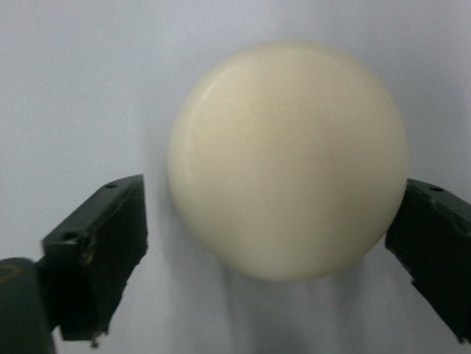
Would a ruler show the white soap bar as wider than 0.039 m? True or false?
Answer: True.
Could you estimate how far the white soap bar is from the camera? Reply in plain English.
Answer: Relative to the camera, the white soap bar sits at a depth of 0.082 m.
